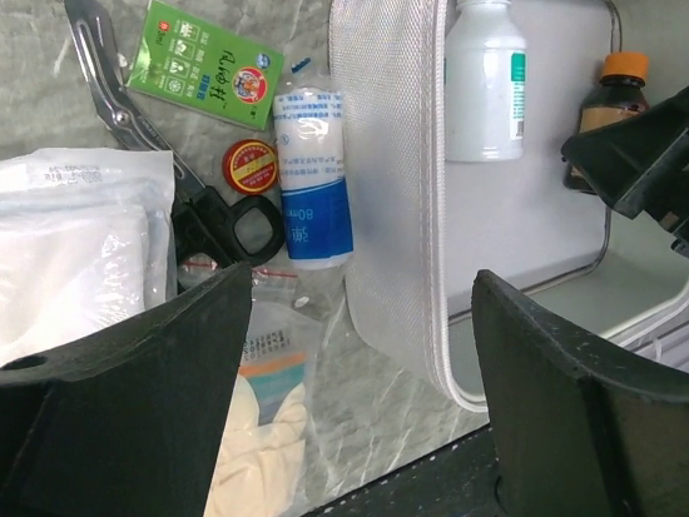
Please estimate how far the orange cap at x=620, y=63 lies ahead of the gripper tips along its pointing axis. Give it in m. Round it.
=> 0.22 meters.
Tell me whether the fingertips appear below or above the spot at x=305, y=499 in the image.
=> Above.
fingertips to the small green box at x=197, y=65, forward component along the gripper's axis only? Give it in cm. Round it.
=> 9 centimeters.
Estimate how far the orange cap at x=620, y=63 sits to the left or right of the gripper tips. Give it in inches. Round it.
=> 7 inches right.
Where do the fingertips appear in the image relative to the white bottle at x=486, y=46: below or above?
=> Below.
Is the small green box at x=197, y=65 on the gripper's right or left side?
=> Left.
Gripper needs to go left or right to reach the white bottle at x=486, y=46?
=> Right.
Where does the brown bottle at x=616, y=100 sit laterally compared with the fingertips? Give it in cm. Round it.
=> 17 centimeters right.
